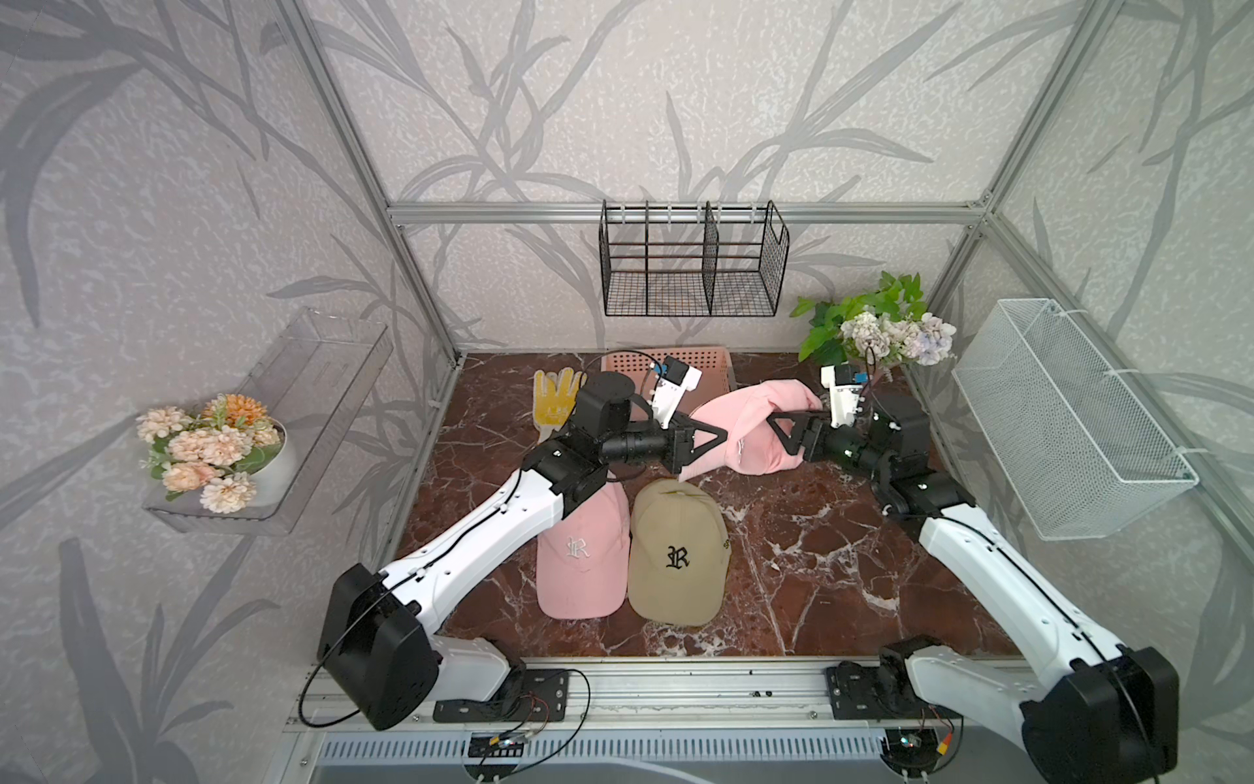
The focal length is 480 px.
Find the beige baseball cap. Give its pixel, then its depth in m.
(680, 553), 0.831 m
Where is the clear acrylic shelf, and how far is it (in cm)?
(319, 378), 75.8 cm
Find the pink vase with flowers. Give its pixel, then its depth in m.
(880, 332), 0.852 m
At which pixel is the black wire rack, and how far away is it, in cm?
(654, 261), 106.8 cm
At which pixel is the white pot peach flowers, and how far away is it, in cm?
(232, 451), 51.8 cm
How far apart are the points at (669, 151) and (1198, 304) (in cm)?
79.9
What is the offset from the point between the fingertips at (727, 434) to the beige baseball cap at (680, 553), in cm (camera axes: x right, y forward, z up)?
-6.1, 14.2, -21.9
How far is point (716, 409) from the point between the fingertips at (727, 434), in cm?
3.8
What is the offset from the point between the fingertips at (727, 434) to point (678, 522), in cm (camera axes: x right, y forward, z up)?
-6.3, 14.7, -16.7
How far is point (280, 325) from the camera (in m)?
0.722
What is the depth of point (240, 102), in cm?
65.2
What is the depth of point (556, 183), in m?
0.934
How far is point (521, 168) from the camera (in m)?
0.915
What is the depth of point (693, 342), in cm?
125.4
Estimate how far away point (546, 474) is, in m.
0.545
